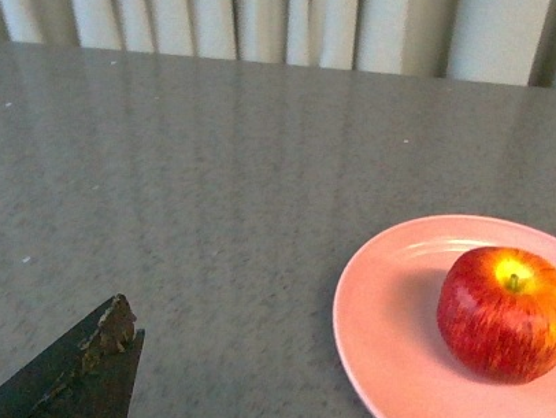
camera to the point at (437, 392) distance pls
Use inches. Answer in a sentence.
The distance from the camera to the point at (437, 392) is 12 inches.
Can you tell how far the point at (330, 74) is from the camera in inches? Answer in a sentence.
Looking through the camera, the point at (330, 74) is about 25 inches away.
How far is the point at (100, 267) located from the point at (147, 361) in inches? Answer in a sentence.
The real-world distance between the point at (100, 267) and the point at (147, 361) is approximately 3 inches.
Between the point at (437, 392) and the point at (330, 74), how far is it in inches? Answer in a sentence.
Between the point at (330, 74) and the point at (437, 392), the distance is 17 inches.
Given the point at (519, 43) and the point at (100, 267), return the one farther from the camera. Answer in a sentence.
Looking at the point at (519, 43) and the point at (100, 267), the one further back is the point at (519, 43).
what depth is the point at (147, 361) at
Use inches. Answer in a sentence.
The point at (147, 361) sits 13 inches from the camera.
